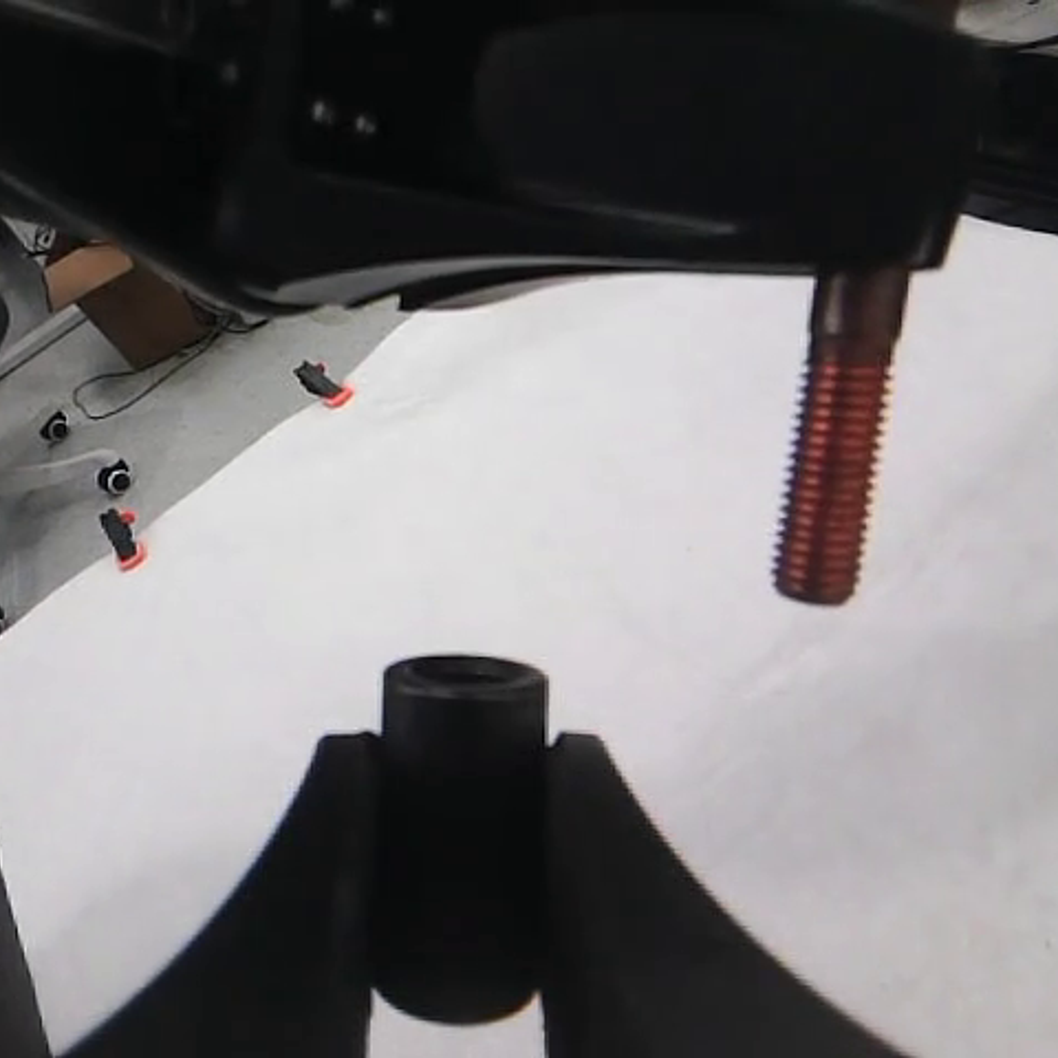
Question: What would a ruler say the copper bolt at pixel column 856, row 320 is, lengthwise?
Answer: 3.5 cm

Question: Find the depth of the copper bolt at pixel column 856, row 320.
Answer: 11.1 cm

